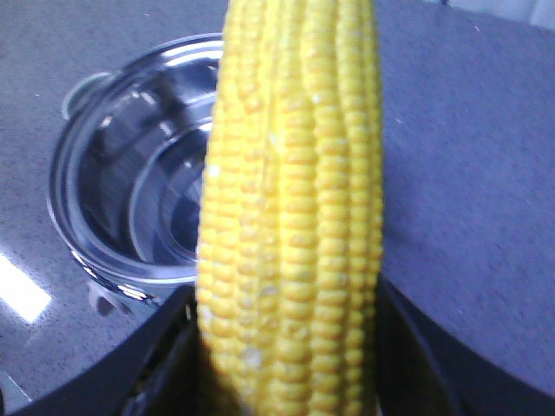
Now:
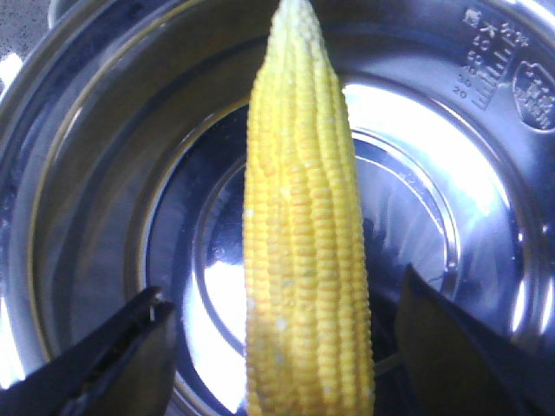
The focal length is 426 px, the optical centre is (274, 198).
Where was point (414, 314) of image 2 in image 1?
on the gripper
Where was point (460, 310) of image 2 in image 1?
on the gripper
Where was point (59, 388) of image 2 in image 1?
on the gripper
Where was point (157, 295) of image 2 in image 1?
on the gripper
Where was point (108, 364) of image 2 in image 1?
on the gripper
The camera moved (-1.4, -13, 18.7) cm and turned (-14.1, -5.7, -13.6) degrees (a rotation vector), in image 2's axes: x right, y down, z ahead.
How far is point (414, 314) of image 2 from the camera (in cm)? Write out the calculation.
In image 1: it moves with the camera, so can't triangulate
Depth ≈ 10.3 cm
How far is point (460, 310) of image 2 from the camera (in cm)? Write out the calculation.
In image 1: it moves with the camera, so can't triangulate
Depth ≈ 9.5 cm
